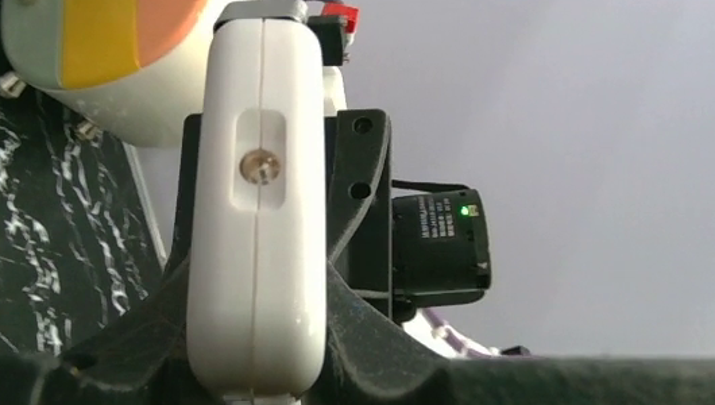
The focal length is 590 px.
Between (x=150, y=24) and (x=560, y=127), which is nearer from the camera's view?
(x=150, y=24)

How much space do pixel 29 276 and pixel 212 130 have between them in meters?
0.557

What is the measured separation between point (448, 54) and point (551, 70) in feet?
0.400

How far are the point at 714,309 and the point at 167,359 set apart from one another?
0.875 m

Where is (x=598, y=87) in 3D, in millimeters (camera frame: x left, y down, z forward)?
(-282, -138, 737)

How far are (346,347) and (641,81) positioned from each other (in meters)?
0.739

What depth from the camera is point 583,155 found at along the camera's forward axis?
76.5cm

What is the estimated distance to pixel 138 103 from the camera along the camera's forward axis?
0.527 meters

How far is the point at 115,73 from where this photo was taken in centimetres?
48.8

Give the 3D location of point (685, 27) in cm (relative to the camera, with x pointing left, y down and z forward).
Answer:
(-36.4, -19.7, 70.4)

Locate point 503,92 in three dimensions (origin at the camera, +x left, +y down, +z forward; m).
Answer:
(-0.178, -0.137, 0.755)

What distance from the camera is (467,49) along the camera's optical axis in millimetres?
748

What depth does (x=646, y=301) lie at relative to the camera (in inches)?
32.16

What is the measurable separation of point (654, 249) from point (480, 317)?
0.762ft

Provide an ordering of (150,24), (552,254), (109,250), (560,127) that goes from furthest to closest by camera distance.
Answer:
1. (552,254)
2. (560,127)
3. (109,250)
4. (150,24)

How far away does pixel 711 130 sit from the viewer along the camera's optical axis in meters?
0.738

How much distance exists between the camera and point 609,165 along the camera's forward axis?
0.765 m

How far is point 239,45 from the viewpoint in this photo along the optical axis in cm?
8.2

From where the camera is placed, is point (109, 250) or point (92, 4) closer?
point (92, 4)

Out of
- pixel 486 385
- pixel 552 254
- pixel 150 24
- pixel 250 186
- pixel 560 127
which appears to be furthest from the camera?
pixel 552 254

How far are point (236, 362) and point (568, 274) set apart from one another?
800 mm

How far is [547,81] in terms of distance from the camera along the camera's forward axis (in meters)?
0.744

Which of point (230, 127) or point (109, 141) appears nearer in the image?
point (230, 127)
